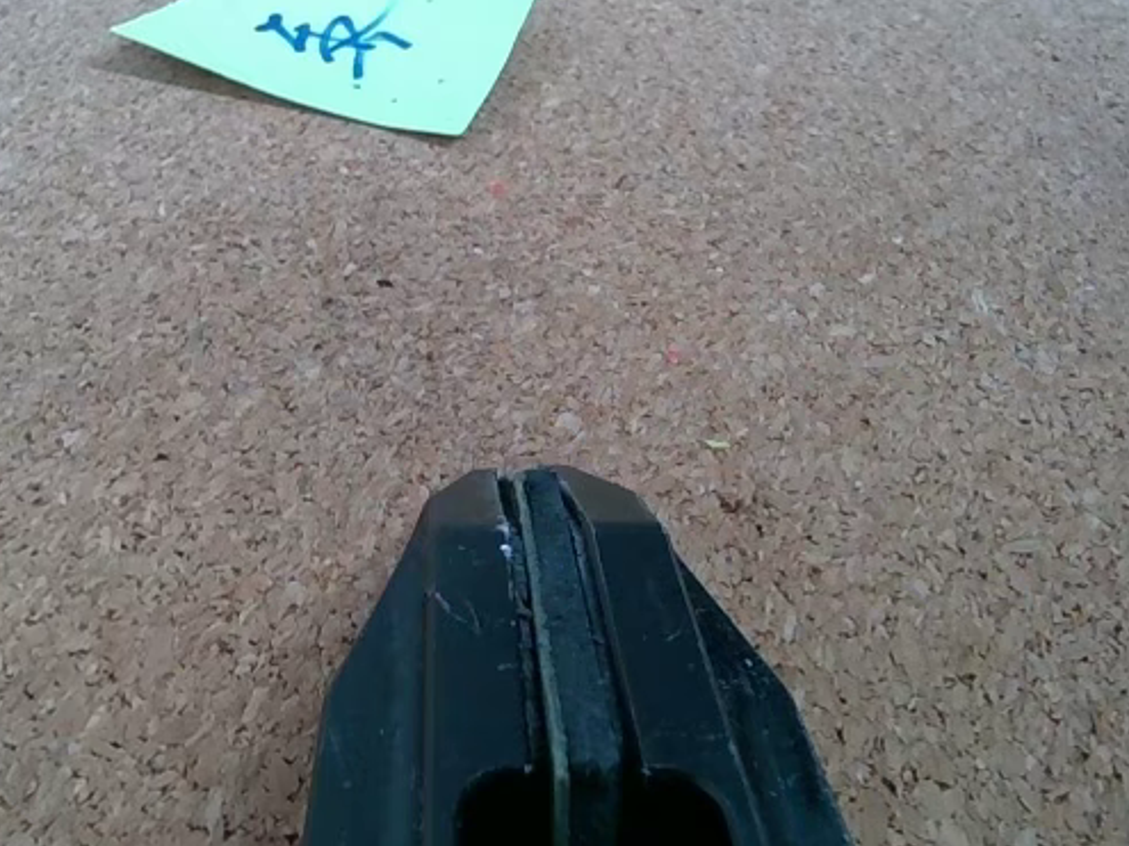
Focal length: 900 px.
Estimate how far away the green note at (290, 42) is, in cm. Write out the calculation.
Real size: about 7.6 cm
Opposite edges: (126, 37), (509, 49)
Size in the image = sqrt((509 - 126)^2 + (49 - 37)^2) = 383 px
Distance from the camera = focal length * real size / size in the image = 900 * 7.6 / 383 = 17.9 cm
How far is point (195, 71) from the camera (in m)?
0.17
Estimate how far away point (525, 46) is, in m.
0.18
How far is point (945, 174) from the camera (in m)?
0.16
